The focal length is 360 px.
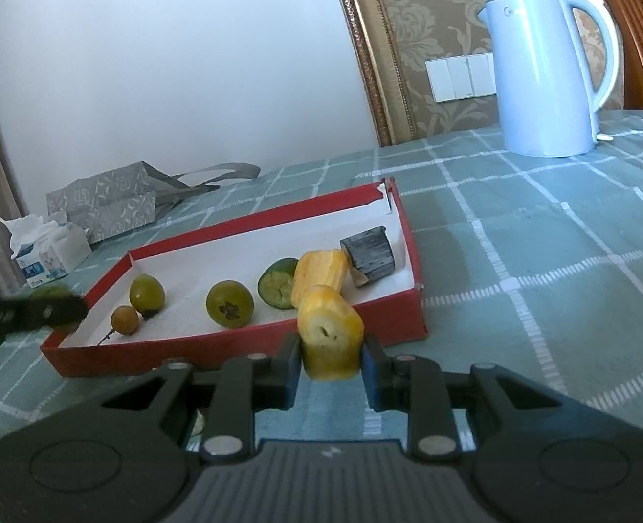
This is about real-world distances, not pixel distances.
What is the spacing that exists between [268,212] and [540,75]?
0.38 meters

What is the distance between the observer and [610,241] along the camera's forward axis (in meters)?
0.21

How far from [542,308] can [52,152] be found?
1.28m

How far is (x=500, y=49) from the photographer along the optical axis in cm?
39.0

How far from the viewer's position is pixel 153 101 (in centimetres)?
80.3

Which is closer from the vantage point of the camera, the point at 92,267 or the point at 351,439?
the point at 351,439

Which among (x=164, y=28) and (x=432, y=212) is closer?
(x=432, y=212)

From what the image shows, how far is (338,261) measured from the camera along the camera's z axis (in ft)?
0.78

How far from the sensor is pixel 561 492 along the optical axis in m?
0.04

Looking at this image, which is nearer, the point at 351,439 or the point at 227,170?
the point at 351,439

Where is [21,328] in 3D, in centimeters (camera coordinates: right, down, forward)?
(-15.5, 3.6, 13.9)

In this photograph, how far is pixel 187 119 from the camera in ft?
2.68

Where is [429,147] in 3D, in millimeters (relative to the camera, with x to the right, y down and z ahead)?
(178, -188, 566)

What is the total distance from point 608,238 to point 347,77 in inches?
26.44

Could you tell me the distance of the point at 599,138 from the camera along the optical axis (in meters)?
0.37

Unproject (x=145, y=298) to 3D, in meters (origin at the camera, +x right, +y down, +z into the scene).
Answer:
(-0.156, 0.033, 0.296)

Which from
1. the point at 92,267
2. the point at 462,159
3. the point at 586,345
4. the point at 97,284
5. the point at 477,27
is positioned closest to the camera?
the point at 586,345

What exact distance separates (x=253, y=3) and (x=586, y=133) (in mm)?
728

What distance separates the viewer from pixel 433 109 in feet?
2.20

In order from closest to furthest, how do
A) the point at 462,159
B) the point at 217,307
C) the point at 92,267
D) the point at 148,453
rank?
the point at 148,453, the point at 217,307, the point at 462,159, the point at 92,267

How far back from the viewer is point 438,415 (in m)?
0.07

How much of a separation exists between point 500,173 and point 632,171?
0.559 ft

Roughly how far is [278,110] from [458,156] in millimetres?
472
